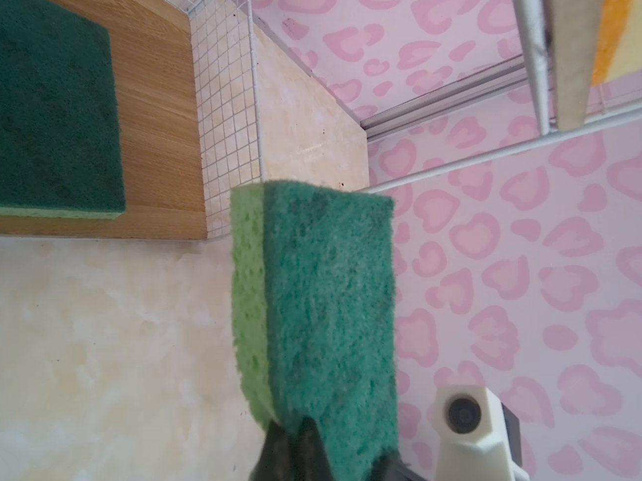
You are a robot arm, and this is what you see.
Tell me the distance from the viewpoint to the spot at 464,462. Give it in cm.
Somewhere near 19.4 cm.
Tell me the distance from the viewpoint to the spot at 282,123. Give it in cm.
Somewhere near 41.5 cm.
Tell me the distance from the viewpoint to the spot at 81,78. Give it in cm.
Somewhere near 18.9 cm.
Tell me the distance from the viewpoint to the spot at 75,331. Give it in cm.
Somewhere near 19.1 cm.
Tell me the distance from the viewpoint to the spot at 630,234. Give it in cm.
Somewhere near 47.1 cm.
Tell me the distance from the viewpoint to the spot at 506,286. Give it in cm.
Somewhere near 53.4 cm.
